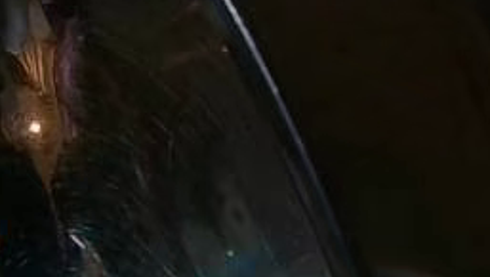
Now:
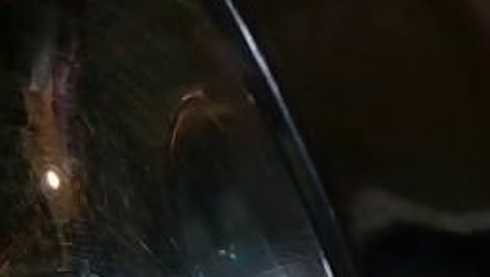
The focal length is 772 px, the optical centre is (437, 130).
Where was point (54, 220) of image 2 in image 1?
moved
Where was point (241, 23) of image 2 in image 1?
on the gripper
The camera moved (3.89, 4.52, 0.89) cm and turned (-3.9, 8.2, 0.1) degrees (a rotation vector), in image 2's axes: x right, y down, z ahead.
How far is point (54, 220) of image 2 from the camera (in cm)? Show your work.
Same point in image 1: it moved, so can't triangulate
Depth by eye ~ 15.4 cm
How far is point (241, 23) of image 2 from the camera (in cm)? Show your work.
Same point in image 1: it moves with the camera, so can't triangulate
Depth by eye ~ 5.8 cm
